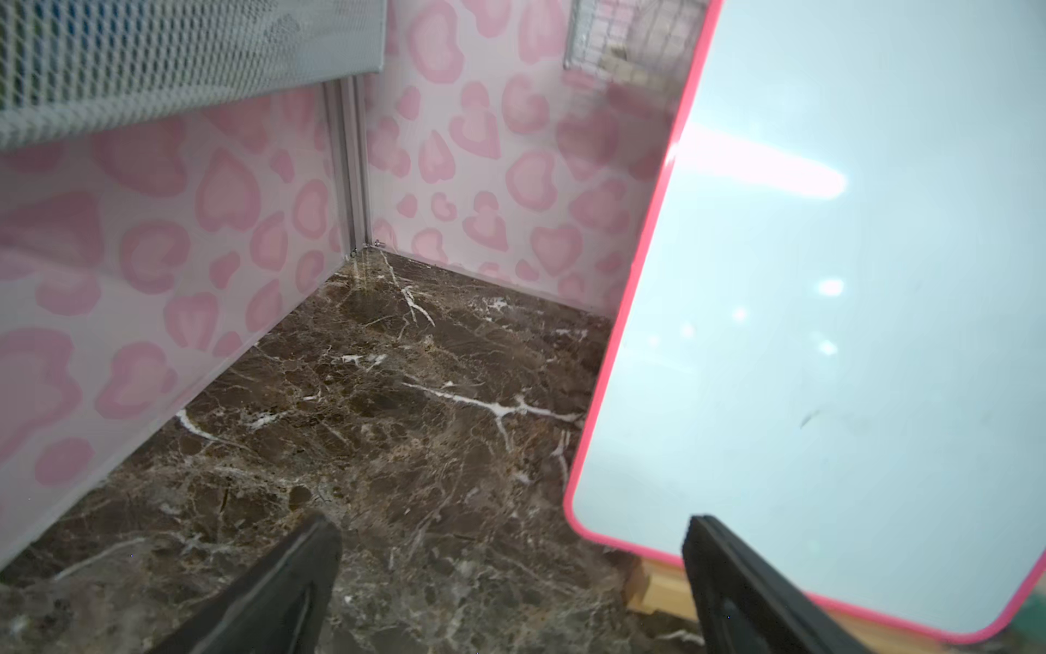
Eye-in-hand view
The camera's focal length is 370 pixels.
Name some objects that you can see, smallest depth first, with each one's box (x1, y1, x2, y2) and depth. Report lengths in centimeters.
white board with pink frame: [566, 0, 1046, 643]; 19.3 cm
wooden block: [624, 559, 944, 654]; 21.4 cm

